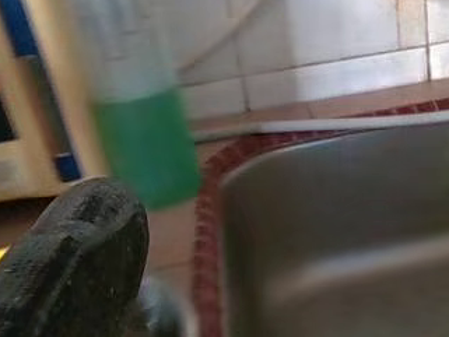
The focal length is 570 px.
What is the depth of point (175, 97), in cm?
38.2
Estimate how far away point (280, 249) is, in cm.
50.7
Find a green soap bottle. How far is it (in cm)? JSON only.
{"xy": [136, 98], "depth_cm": 36.0}
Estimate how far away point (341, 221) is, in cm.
52.9
